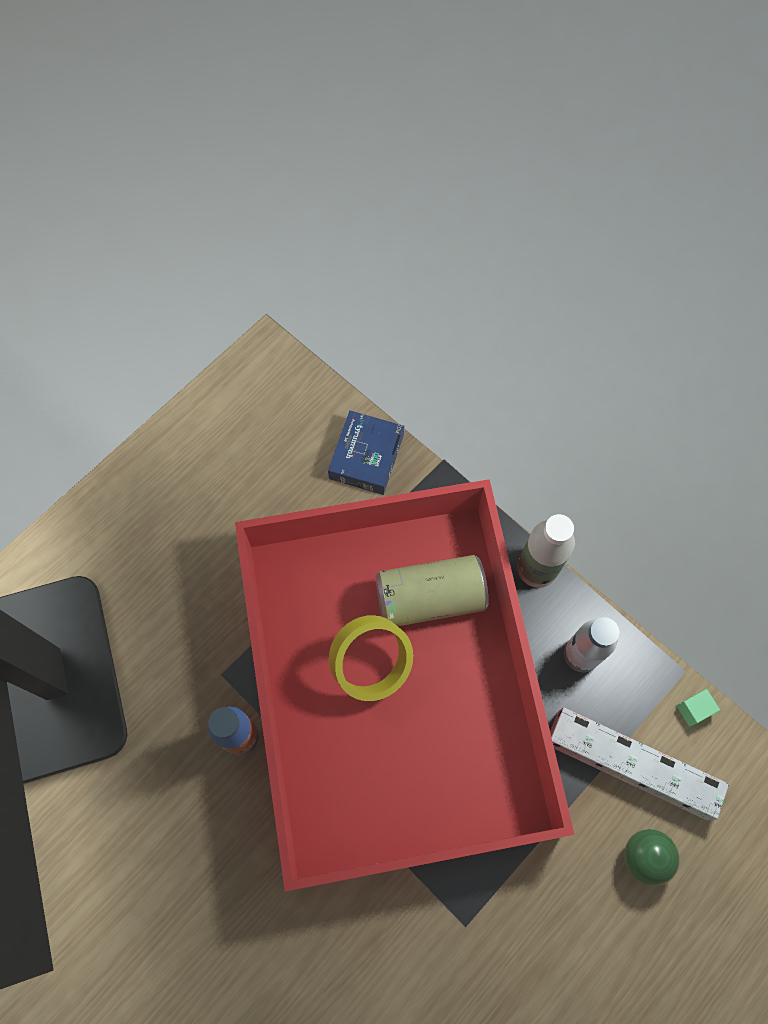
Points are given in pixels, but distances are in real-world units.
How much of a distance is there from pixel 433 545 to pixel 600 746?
0.992 ft

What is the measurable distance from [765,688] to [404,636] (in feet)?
3.887

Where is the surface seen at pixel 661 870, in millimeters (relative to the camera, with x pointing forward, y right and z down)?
(969, 287, 371)

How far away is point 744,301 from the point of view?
224.1 centimetres

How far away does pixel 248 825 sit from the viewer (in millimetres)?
1033

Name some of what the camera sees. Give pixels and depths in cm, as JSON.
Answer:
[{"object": "bottle", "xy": [591, 644], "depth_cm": 100.2}]

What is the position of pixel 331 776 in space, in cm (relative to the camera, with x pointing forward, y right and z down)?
(104.8, -5.9, 29.6)

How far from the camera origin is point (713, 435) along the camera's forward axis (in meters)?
2.119

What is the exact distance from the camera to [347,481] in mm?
1162

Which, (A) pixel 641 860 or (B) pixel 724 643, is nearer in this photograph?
(A) pixel 641 860

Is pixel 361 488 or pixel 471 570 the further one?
pixel 361 488

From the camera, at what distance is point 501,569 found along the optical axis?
106.9 centimetres

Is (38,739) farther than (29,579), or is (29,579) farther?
(29,579)

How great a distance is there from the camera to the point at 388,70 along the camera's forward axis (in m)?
2.481

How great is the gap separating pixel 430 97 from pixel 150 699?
1931 millimetres

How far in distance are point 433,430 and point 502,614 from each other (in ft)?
3.458

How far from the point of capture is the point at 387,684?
1.058m

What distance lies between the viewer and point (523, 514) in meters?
2.051
